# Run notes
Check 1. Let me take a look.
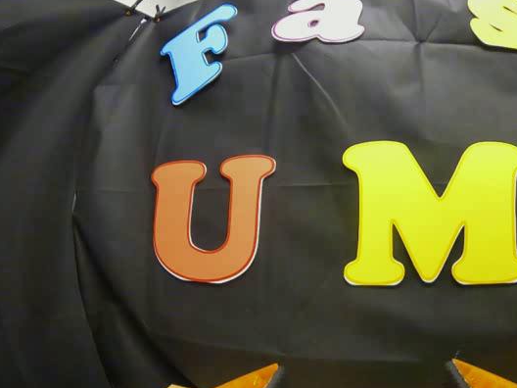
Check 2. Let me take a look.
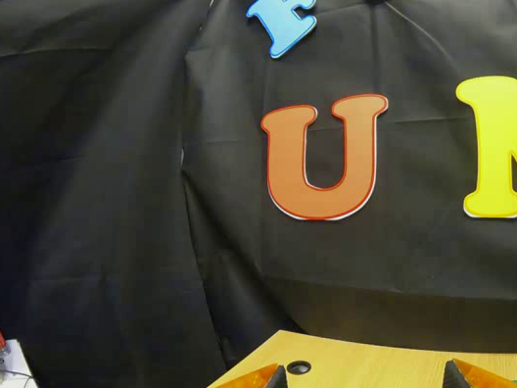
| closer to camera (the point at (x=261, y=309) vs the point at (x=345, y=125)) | The point at (x=345, y=125). |
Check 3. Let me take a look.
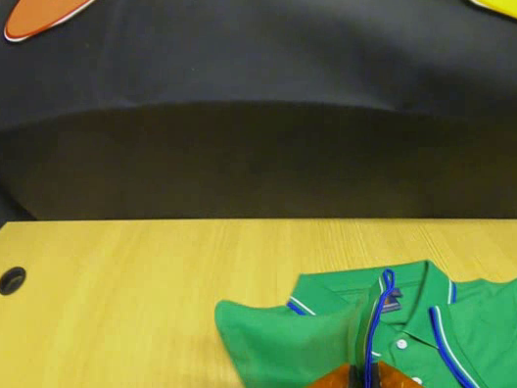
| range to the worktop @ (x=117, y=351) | 8.7in. |
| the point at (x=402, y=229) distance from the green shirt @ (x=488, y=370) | 8.9in. |
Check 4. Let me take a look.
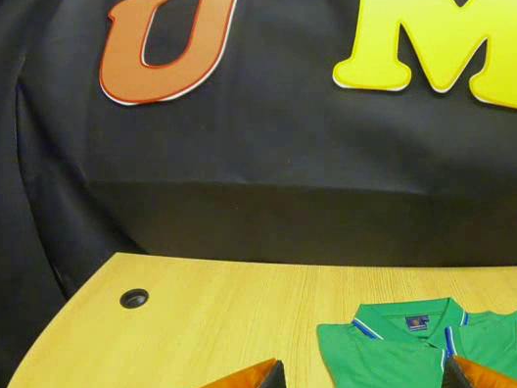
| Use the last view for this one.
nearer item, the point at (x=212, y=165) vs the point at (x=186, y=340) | The point at (x=186, y=340). |
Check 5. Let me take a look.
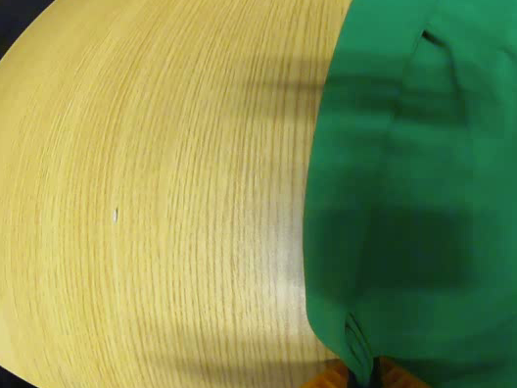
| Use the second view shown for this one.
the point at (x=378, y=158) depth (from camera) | 21.9in. |
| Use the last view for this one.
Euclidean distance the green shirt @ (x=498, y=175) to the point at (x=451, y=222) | 1.8in. |
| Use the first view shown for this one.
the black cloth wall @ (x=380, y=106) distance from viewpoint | 22.1in. |
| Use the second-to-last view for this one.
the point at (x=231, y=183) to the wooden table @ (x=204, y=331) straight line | 9.7in. |
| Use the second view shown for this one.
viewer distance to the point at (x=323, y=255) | 24.5in. |
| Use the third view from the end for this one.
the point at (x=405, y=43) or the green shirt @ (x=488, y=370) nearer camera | The green shirt @ (x=488, y=370). |
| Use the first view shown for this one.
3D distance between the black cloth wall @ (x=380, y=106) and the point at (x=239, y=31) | 17.9in. |
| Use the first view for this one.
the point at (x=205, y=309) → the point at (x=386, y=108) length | 23.1in. |
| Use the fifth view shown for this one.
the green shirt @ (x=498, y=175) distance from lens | 5.4in. |
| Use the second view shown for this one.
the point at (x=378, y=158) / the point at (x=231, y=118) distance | 15.3in. |
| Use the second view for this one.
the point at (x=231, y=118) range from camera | 30.2in. |
